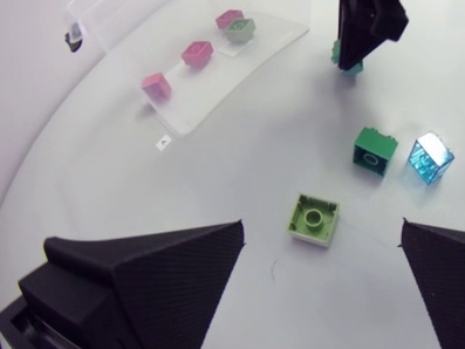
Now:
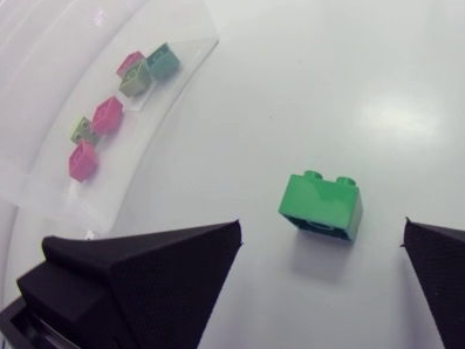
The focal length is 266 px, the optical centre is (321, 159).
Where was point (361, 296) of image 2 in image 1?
[381, 208]
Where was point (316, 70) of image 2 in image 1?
[378, 75]
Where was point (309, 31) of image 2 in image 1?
hidden
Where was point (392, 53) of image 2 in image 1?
[429, 79]
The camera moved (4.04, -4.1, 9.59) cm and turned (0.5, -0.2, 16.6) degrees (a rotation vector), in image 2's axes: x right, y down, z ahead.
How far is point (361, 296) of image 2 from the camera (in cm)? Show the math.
Same point in image 1: (381, 208)
Lens distortion: too large to triangulate
Estimated depth ≈ 11.7 cm
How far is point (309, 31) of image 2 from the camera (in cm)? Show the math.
Same point in image 1: hidden, so can't triangulate
Estimated depth ≈ 22.3 cm
